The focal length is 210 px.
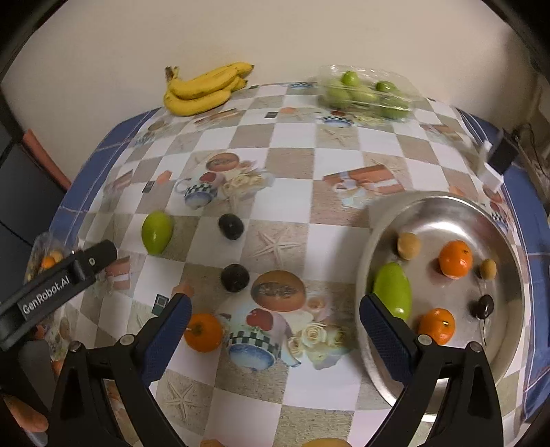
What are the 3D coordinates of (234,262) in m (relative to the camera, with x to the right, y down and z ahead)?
(-0.041, 0.027, 0.219)

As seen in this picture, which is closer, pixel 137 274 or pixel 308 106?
pixel 137 274

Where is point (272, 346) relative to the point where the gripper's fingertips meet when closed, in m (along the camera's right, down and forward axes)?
(-0.002, 0.063, 0.044)

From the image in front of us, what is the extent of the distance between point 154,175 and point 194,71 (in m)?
0.322

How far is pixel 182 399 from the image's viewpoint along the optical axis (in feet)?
0.505

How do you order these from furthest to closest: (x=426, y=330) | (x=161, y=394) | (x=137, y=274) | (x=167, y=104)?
(x=167, y=104), (x=137, y=274), (x=161, y=394), (x=426, y=330)

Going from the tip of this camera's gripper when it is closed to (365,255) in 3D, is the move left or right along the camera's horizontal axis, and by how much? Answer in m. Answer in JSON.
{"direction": "right", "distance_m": 0.076}

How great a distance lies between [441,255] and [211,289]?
24.4 cm

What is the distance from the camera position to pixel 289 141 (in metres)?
0.289

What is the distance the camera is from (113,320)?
8.06 inches

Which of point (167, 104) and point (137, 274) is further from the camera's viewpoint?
point (167, 104)

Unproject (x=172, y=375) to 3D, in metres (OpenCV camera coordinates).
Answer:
(-0.107, 0.147, 0.168)

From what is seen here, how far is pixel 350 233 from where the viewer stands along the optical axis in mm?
212

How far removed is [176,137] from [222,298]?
336mm

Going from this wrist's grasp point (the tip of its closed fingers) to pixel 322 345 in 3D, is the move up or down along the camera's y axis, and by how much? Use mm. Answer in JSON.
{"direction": "down", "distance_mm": 61}

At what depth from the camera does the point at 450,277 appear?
0.157 metres

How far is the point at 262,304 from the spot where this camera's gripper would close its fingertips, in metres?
0.071

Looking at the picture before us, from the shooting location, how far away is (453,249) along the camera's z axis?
151 millimetres

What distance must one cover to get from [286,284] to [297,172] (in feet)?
0.466

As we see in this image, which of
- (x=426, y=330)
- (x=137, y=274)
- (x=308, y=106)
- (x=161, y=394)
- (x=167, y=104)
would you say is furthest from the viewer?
(x=167, y=104)

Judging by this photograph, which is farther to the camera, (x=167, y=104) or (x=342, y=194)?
(x=167, y=104)

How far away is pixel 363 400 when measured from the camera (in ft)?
0.441

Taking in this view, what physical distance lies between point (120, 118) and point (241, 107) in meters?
0.521

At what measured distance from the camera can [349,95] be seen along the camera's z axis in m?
0.284

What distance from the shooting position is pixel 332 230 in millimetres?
217

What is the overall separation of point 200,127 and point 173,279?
295mm

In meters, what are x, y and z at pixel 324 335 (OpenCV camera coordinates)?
(0.045, 0.089, 0.171)
